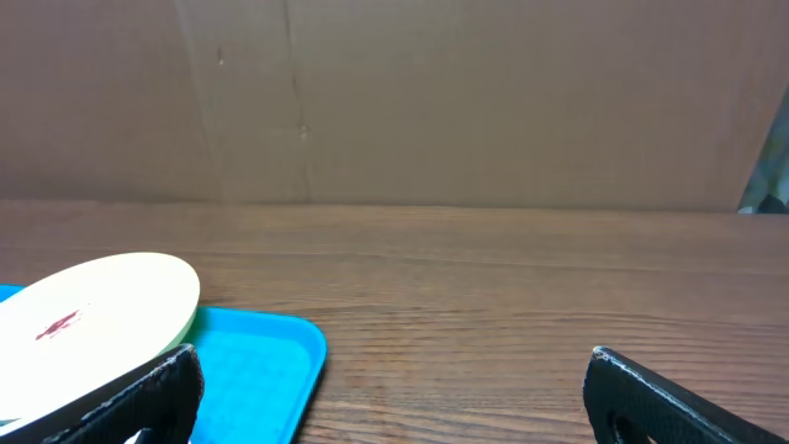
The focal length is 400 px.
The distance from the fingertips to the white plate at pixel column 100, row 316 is 0.399 m.
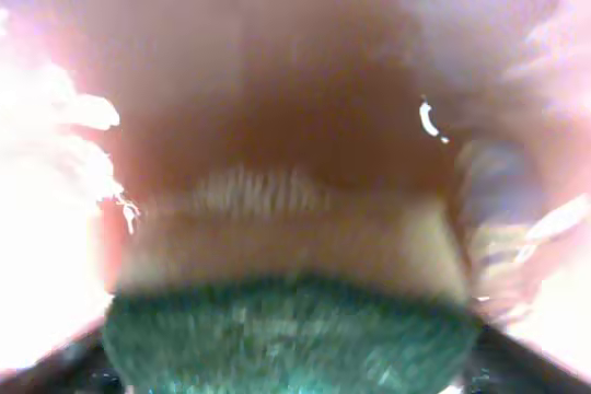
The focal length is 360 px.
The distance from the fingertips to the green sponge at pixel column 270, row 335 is 0.036 m.
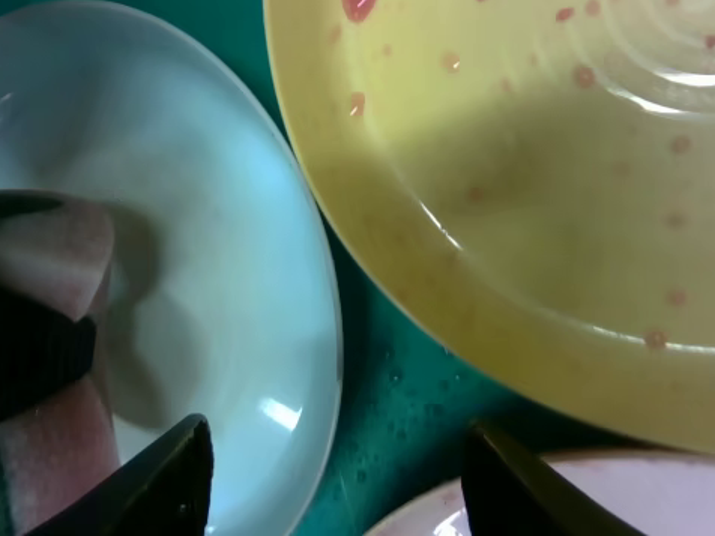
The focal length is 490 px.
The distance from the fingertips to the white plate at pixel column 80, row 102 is 0.145 m.
